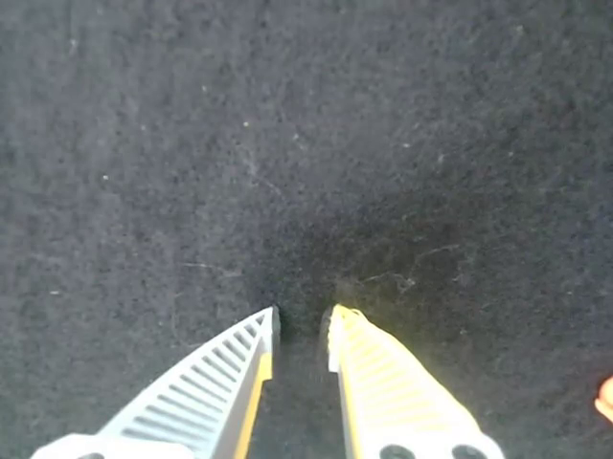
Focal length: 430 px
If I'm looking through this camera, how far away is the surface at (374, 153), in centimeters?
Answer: 11.4 centimeters
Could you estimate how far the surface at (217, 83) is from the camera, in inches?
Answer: 4.3 inches
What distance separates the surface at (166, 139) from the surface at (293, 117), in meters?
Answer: 0.035 meters
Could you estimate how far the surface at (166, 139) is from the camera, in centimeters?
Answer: 11.6 centimeters
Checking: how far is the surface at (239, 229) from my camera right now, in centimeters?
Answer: 12.6 centimeters
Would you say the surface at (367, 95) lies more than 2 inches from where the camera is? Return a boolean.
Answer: true
